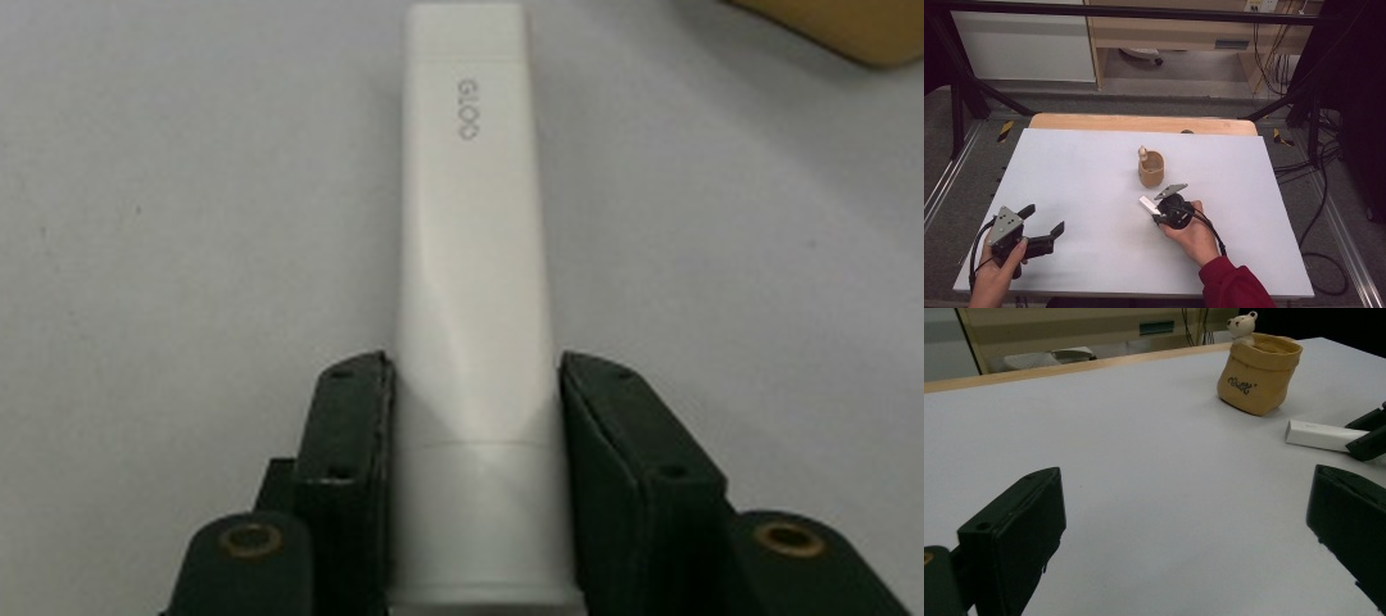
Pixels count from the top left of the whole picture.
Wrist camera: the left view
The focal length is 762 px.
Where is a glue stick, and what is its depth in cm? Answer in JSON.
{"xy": [470, 246], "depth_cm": 8.8}
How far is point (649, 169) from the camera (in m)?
0.13
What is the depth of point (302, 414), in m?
0.11
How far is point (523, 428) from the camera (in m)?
0.08
